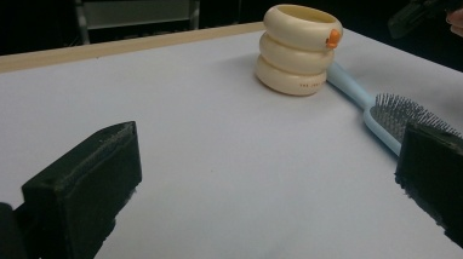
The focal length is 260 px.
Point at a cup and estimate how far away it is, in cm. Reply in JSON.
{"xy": [297, 51], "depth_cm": 31.8}
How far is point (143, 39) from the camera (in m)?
0.481
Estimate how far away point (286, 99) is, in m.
0.350
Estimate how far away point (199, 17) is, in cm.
191.4
